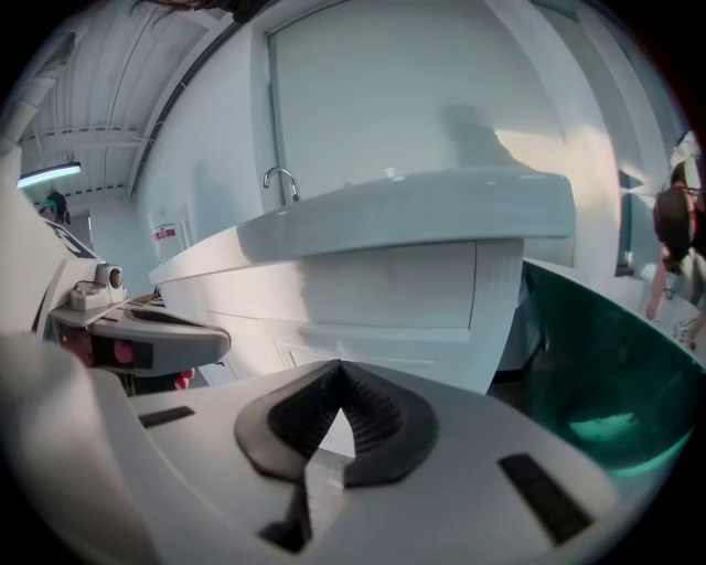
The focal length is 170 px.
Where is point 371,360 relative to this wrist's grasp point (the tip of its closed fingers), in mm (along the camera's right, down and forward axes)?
(35, 45, 94)

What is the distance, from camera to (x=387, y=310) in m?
0.179

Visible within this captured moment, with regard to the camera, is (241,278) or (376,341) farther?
(241,278)

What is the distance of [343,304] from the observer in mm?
195

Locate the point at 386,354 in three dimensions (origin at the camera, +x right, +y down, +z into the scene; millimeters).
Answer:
(46, 86, 190)

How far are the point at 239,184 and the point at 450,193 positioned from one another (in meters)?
0.955

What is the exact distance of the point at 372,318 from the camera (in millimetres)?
190

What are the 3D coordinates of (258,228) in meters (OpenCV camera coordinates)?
(-0.093, -0.056, 0.155)

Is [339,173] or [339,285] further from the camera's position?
[339,173]

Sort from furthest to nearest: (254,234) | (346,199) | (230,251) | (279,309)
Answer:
(279,309) > (230,251) > (254,234) > (346,199)

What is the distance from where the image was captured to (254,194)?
670 millimetres

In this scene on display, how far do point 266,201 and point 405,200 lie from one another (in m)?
0.780

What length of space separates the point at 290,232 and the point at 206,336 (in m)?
0.110

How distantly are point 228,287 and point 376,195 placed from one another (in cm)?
29.0

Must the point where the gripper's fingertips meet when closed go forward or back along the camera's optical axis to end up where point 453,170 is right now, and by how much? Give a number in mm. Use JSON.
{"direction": "back", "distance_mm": 20}

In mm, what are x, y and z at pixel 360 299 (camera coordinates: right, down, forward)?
(13, 18, 185)

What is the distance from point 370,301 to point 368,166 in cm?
66.8

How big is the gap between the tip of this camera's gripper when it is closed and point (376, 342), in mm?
93

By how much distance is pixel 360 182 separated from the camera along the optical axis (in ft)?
2.100

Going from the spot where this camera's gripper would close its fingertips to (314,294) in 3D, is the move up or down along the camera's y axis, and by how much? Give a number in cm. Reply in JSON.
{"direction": "up", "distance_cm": 4.0}

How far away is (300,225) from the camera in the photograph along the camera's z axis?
13.8 centimetres

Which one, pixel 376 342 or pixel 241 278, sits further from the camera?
pixel 241 278

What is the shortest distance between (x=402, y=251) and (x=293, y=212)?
0.104 metres

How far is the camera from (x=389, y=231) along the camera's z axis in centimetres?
11.5

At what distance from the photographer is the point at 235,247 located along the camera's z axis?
0.177 metres

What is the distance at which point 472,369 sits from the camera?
16.1 cm

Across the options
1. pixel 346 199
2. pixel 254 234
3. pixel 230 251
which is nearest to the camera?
pixel 346 199
